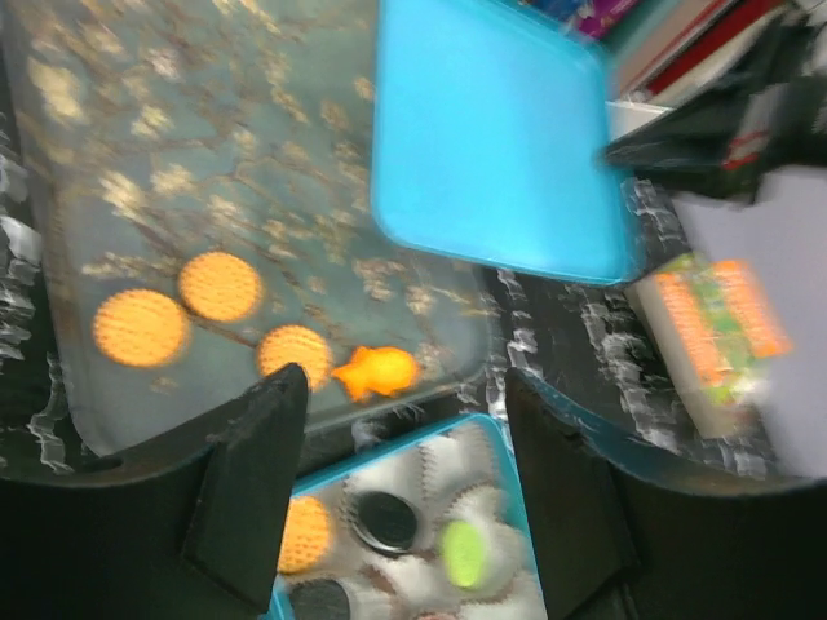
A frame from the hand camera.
Q1. In a horizontally flipped copy of this image, which side of the blue lid would the orange cookie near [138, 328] be on, left or right?
A1. right

Q2. Would cropping away the left half of the photo leave the orange cookie in it?
A2. no

Q3. Suppose the image is a map with north at the top. Is the orange cookie north of the blue lid?
A3. no

